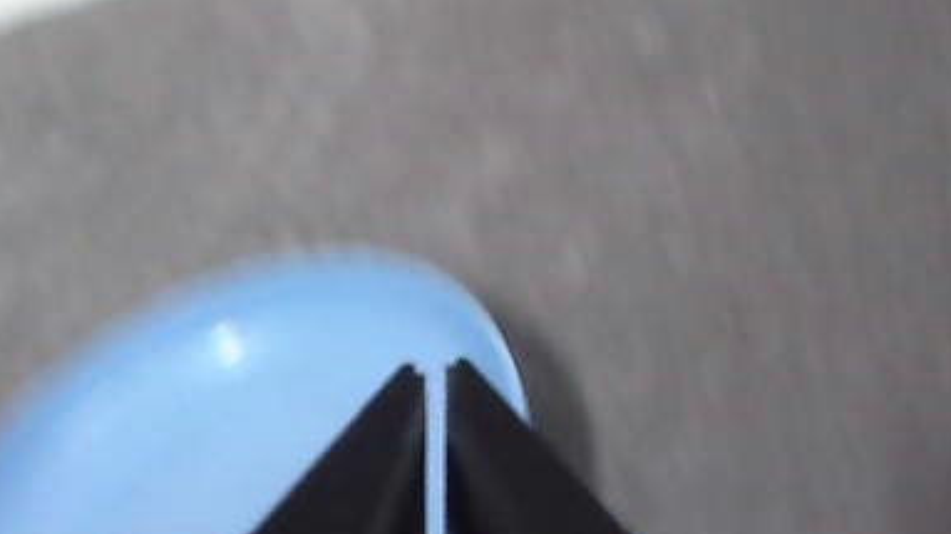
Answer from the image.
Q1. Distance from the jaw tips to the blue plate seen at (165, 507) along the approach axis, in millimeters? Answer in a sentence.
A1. Projected onto the approach axis, the distance from the fingertips to the blue plate seen at (165, 507) comes to 172 mm.

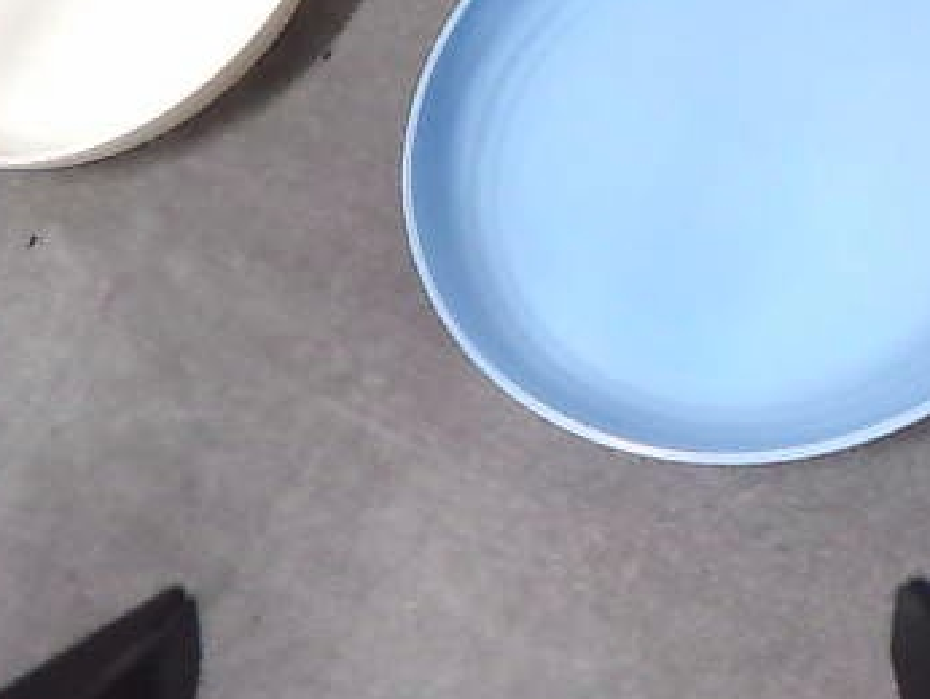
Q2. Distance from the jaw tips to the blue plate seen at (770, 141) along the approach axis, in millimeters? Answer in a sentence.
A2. Projected onto the approach axis, the distance from the fingertips to the blue plate seen at (770, 141) comes to 249 mm.

